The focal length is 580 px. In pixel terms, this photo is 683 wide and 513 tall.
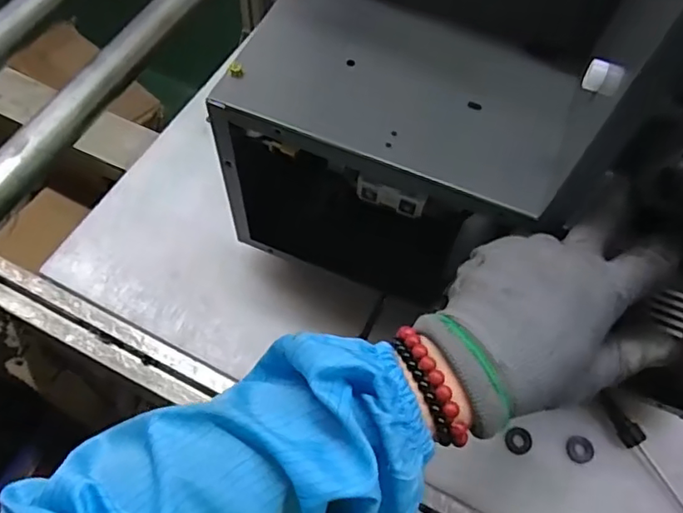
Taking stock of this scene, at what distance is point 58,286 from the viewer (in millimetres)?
529

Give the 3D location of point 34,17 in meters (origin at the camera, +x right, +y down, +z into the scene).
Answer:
(-0.391, -0.305, 0.738)

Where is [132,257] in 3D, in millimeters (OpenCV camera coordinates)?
(-198, 1, 550)

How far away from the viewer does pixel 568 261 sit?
0.296 m

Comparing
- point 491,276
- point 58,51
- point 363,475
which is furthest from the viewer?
point 58,51

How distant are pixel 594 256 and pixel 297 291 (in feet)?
0.917

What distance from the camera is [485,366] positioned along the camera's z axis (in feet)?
0.916

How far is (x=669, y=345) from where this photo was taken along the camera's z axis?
31.8 cm

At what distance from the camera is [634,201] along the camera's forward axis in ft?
1.057

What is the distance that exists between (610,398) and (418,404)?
301 millimetres

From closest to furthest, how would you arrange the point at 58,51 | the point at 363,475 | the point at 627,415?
the point at 363,475 → the point at 627,415 → the point at 58,51

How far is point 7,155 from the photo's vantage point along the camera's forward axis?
2.013 ft

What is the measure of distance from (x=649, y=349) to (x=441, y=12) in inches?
10.48

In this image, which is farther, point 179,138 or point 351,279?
point 179,138

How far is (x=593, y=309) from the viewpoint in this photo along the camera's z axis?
29.4cm

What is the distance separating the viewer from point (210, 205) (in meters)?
0.570

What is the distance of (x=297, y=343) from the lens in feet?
0.937

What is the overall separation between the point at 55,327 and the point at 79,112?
277 millimetres

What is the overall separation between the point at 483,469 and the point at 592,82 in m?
0.318

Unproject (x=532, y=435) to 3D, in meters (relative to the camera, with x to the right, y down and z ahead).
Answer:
(0.161, 0.151, 0.485)

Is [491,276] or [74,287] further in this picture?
[74,287]

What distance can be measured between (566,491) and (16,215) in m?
1.039

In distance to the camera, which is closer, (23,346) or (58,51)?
(23,346)
